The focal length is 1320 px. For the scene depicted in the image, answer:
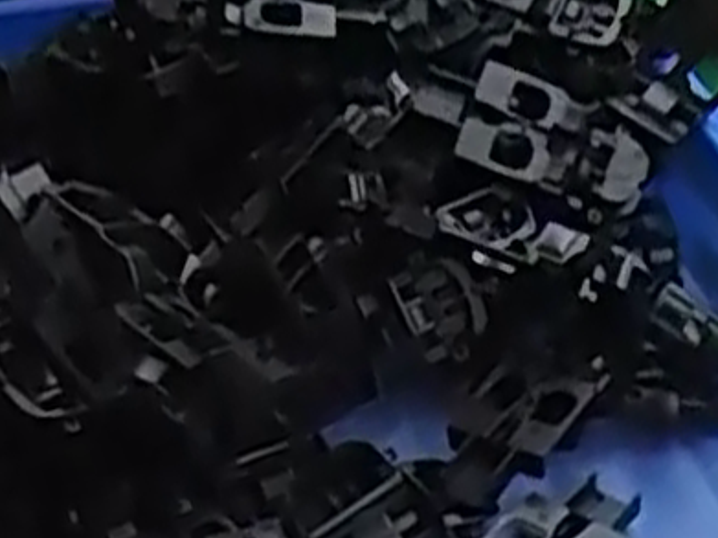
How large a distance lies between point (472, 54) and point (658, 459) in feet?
0.685

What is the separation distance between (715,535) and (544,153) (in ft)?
0.596

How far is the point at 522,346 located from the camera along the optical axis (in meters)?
0.503

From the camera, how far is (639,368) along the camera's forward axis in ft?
1.653

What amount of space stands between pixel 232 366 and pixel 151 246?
0.059 meters

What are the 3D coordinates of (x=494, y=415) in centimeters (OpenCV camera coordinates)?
(4.9, 5.4, 47.8)

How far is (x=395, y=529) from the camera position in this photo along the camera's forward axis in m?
0.439

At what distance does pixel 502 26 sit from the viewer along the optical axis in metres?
0.615

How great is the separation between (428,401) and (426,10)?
19.0 cm

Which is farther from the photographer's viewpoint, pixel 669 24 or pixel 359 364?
pixel 669 24

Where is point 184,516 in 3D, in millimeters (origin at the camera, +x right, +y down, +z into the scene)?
(-59, 85, 458)

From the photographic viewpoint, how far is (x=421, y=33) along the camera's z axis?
1.952 ft

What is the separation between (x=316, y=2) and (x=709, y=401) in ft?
0.782

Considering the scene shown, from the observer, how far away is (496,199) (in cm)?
54.7

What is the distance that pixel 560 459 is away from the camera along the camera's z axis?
0.487 metres

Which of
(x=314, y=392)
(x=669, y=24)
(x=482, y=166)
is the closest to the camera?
(x=314, y=392)

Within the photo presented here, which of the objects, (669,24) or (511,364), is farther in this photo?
(669,24)

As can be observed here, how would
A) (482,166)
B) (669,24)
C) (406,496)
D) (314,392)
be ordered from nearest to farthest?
(406,496) < (314,392) < (482,166) < (669,24)

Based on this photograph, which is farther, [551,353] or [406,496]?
[551,353]

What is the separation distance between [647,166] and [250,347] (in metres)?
0.209

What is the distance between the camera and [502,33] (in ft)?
2.011

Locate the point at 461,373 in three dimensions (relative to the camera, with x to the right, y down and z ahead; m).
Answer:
(0.040, 0.041, 0.515)

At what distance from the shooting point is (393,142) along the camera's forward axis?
1.819 feet
